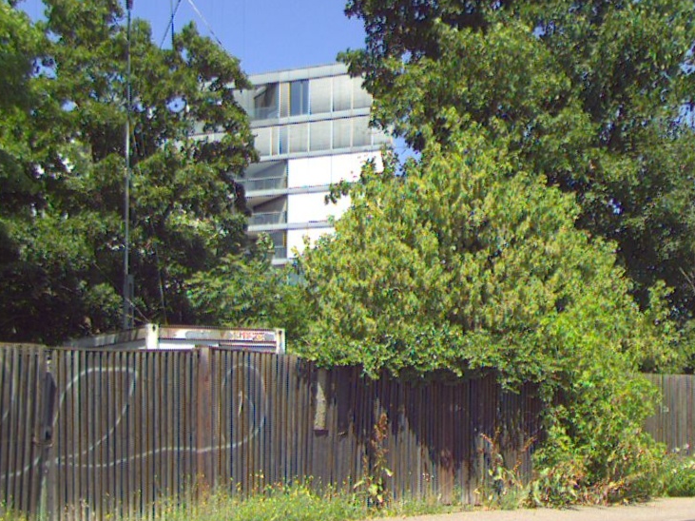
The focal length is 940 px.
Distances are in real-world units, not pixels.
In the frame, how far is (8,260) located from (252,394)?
17.2 m

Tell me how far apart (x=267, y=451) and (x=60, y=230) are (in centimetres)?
1774

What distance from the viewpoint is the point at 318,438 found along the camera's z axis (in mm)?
11934

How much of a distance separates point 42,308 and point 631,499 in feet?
74.6

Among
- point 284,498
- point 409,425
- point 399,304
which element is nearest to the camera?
point 284,498

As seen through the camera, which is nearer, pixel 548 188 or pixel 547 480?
pixel 547 480

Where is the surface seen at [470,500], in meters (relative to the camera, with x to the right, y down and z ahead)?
(1.74, 3.25, 12.98)

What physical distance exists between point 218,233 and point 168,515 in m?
24.7

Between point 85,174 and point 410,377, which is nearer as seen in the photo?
point 410,377

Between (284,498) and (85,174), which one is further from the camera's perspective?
(85,174)

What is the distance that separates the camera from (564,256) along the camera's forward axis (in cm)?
1936

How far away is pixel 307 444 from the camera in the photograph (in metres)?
11.9

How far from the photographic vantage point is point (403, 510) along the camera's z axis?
1174cm

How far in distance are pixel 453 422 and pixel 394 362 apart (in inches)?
61.3

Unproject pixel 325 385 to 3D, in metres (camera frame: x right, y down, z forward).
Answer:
(-0.27, 1.55, 12.00)

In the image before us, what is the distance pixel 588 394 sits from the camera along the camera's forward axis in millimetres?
15130

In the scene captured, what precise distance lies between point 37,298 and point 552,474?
1928 cm

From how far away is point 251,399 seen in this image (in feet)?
37.2

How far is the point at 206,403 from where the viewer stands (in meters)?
11.0

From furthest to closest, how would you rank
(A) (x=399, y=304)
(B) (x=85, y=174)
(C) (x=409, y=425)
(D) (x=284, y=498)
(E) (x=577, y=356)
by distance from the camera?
(B) (x=85, y=174)
(A) (x=399, y=304)
(E) (x=577, y=356)
(C) (x=409, y=425)
(D) (x=284, y=498)

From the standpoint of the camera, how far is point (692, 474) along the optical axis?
15.6 meters

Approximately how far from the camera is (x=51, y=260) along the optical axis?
27.5 metres

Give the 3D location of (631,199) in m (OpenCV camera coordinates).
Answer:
(6.68, -1.34, 22.61)
